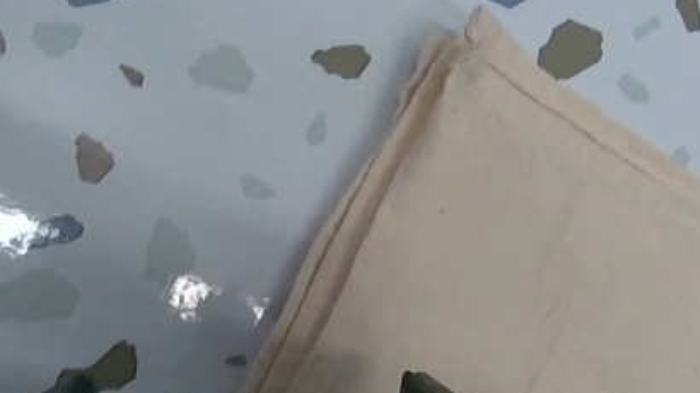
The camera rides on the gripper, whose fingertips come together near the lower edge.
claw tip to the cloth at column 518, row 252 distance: 84 millimetres.
